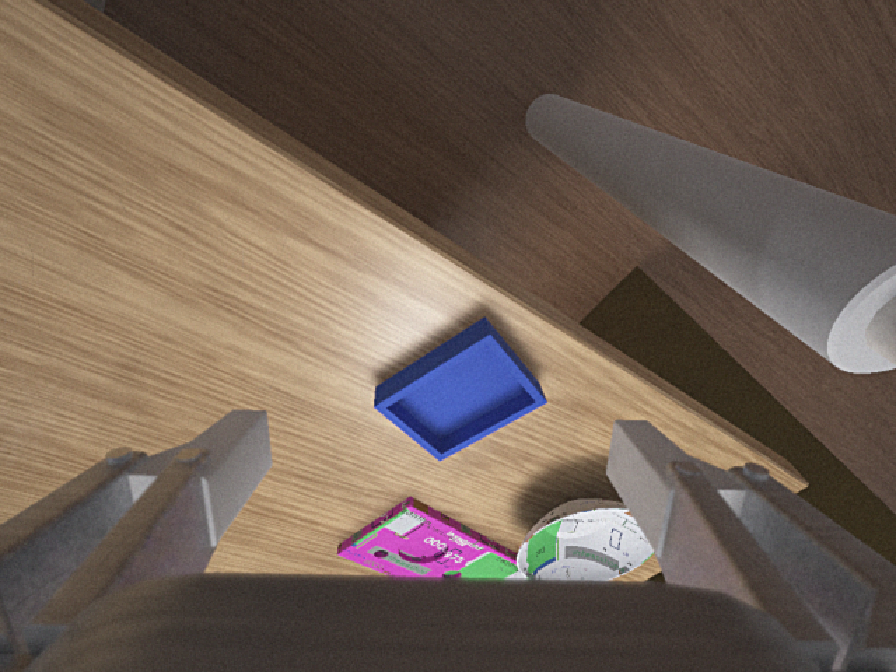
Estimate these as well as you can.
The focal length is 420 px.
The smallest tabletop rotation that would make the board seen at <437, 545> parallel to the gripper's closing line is 45°.
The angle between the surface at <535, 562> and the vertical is 46°.
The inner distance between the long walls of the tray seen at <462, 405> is 5.7cm.
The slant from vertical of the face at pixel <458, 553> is 90°.
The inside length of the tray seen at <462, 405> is 7.4cm.
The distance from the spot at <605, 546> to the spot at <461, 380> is 23.9cm.
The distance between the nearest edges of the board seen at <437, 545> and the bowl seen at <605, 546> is 2.5cm.
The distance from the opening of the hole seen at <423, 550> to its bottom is 0.5cm.
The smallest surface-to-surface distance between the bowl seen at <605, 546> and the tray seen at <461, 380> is 9.8cm.
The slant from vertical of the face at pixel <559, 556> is 51°.
